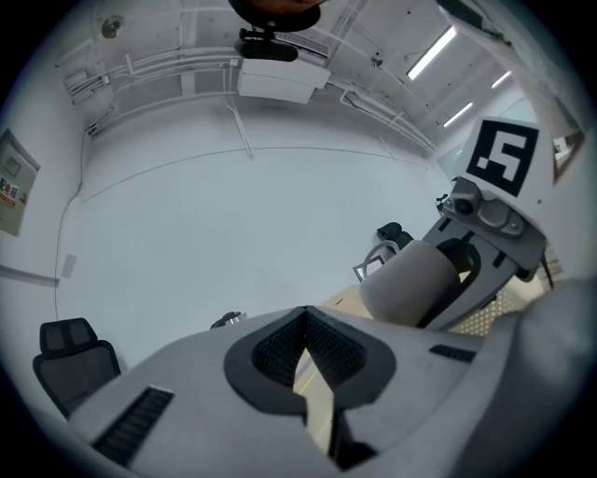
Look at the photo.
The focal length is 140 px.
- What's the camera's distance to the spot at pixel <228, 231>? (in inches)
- 30.1 in or so.
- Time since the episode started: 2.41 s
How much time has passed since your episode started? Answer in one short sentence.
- 2.41 s have passed since the episode started.
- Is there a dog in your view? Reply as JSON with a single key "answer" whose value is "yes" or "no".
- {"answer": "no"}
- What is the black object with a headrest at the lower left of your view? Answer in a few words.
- An office chair.
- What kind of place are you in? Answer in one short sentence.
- I am in an indoor room with white walls and pipes along the ceiling.
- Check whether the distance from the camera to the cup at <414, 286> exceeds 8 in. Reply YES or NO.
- NO
